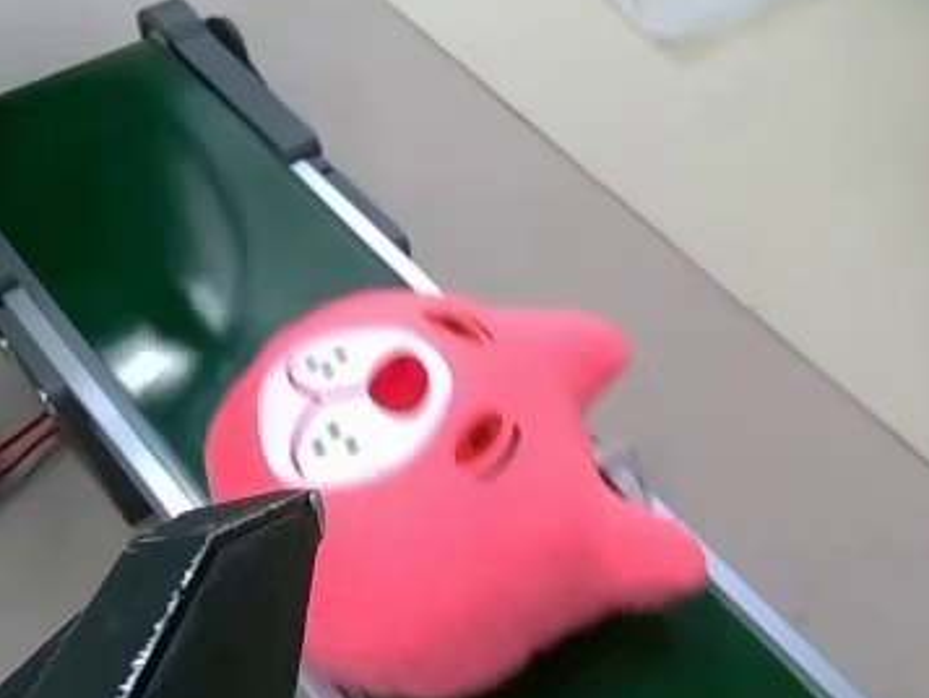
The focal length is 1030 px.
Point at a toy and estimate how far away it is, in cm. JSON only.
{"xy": [480, 543], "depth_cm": 19.5}
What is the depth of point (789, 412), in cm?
33.2
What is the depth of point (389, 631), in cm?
19.4
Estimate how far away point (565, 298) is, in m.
0.350
